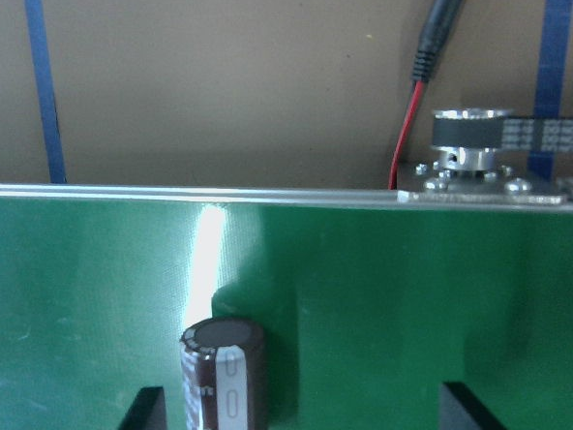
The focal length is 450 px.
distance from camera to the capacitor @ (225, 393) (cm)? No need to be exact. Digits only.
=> 15
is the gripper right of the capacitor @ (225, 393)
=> yep
